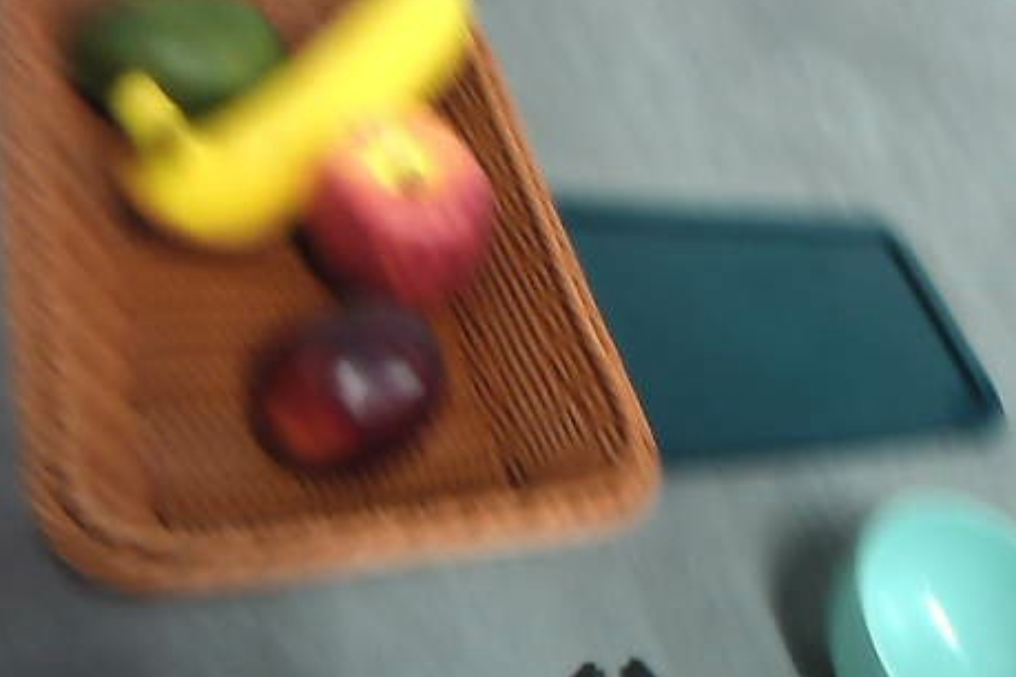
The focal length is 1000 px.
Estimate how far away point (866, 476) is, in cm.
49.9
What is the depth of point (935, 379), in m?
0.563
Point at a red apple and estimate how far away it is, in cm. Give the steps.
Pixel: (403, 206)
Edges: (339, 149), (469, 279)
Size in the image = sqrt((469 - 339)**2 + (279 - 149)**2) = 184 px
Actual size ~ 6.6 cm
Depth = focal length * actual size / size in the image = 1000 * 6.6 / 184 = 35.9 cm
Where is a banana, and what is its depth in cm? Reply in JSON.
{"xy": [222, 182], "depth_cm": 35.3}
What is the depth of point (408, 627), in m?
0.356
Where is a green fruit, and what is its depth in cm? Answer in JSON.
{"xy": [206, 45], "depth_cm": 38.9}
